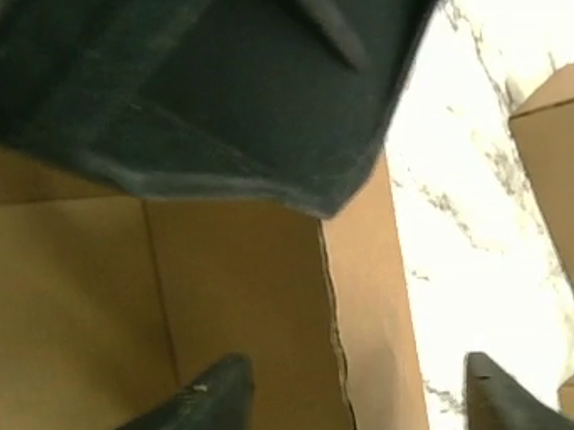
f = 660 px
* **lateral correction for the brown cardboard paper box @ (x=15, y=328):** left
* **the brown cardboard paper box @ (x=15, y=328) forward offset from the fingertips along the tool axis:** 0.04 m
